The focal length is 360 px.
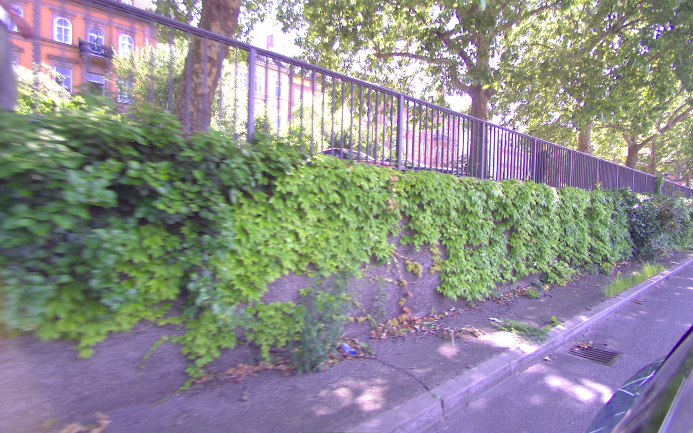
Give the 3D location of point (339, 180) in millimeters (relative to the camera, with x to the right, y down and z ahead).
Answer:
(-19, -299, 3544)

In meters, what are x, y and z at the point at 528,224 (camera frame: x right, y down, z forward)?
(3.22, 0.21, 6.17)

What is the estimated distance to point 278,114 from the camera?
133 inches

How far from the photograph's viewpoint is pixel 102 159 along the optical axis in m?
2.18

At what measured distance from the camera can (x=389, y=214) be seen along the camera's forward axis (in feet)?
13.2

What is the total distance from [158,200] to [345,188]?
180cm

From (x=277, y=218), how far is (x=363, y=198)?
101 centimetres

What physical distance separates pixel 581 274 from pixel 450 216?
4.98 meters

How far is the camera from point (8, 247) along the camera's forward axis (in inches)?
70.1

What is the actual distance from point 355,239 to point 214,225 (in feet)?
5.11

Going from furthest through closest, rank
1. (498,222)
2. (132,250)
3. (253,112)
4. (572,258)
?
1. (572,258)
2. (498,222)
3. (253,112)
4. (132,250)

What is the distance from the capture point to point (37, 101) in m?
2.29

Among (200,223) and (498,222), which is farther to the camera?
(498,222)

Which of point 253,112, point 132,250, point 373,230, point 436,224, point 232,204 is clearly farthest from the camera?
point 436,224

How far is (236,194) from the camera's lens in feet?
9.30

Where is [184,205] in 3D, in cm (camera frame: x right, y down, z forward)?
(-107, -5, 244)

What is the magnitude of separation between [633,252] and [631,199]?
4.75 feet

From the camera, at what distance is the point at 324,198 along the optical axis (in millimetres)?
3424

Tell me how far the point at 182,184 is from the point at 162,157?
27cm

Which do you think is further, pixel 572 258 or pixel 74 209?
pixel 572 258

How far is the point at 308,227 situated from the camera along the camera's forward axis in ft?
11.1

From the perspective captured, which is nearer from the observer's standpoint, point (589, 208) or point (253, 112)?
point (253, 112)

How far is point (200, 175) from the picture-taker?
8.17ft
